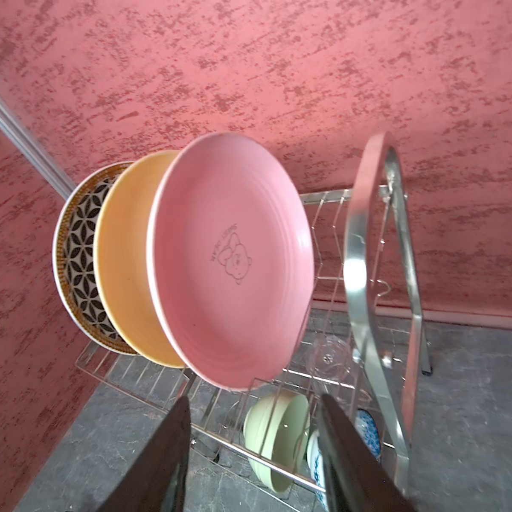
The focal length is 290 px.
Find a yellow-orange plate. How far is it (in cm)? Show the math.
Position in the image: (120, 244)
Endpoints: (134, 162), (140, 353)
Size in pixels = √((140 − 134)² + (353 − 162)²) = 191 px
Real size ≈ 15.0 cm
Distance = focal length × real size ÷ size in pixels = 290 × 15.0 ÷ 191 = 22.8 cm
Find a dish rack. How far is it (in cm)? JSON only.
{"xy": [376, 386], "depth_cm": 19.9}
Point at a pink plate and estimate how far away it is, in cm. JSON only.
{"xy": [231, 262], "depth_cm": 25.6}
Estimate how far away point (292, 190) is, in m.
0.298
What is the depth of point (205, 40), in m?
0.364
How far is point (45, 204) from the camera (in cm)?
73.2
